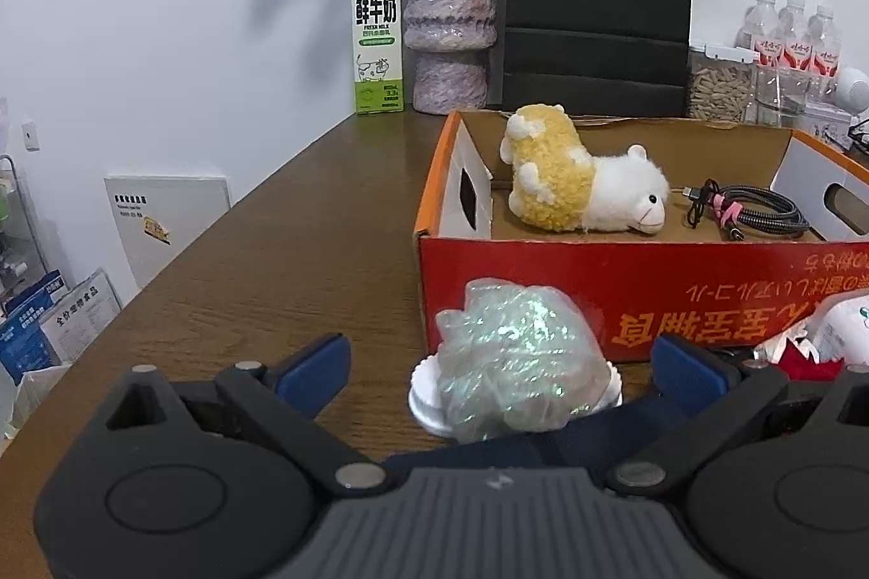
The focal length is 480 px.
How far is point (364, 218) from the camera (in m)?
0.374
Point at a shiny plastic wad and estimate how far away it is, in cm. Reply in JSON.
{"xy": [519, 360], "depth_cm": 15.0}
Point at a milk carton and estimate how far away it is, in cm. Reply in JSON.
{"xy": [376, 40], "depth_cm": 64.4}
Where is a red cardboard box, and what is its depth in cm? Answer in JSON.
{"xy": [685, 283], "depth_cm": 20.1}
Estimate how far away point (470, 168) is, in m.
0.351
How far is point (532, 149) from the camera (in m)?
0.344
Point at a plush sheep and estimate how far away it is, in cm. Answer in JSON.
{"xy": [589, 187], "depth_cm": 32.9}
